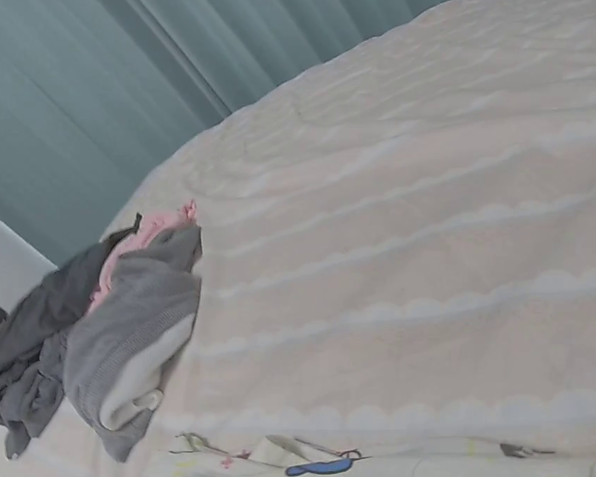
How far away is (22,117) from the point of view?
4.927 ft

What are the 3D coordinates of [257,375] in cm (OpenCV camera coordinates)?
(-3.2, 10.5, 26.9)

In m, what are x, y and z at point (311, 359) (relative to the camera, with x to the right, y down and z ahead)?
(0.010, 0.085, 0.250)

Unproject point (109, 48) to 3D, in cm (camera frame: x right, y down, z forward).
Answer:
(-71.8, -77.7, 131.4)

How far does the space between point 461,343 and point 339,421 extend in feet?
0.29

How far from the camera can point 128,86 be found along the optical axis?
1413 millimetres

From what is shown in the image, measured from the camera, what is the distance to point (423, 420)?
0.571 feet

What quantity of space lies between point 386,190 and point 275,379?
21.5cm

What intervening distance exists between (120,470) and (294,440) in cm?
20.9

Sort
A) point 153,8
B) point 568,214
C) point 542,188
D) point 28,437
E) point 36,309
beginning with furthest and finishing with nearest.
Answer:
point 153,8 → point 36,309 → point 28,437 → point 542,188 → point 568,214

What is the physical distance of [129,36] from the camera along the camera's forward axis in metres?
1.28

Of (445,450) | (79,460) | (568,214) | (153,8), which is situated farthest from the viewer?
(153,8)

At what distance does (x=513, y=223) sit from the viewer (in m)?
0.24

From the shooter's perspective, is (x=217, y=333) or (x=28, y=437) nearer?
(x=217, y=333)

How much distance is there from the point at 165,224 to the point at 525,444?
0.58 m

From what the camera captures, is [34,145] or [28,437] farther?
[34,145]

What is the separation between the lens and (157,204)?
35.92 inches

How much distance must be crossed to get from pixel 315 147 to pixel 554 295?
16.61 inches

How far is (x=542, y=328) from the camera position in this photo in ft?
0.58

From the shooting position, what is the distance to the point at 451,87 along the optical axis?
47.5 centimetres

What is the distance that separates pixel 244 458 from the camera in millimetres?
187

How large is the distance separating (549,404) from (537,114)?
28.2 centimetres
